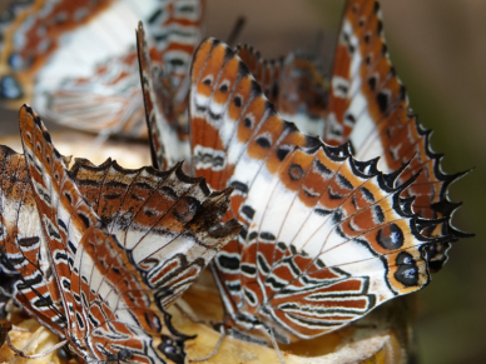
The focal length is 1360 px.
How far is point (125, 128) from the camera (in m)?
0.260
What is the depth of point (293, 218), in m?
0.198
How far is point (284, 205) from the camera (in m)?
0.199
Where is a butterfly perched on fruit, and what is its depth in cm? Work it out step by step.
Pixel: (346, 140)
Edges: (246, 45), (366, 310)
Span in pixels = sqrt((366 - 246)**2 + (310 - 45)**2) = 291 px
Actual span ~ 4.3 cm
Distance = focal length * actual span / span in pixels = 1360 * 4.3 / 291 = 20.1 cm
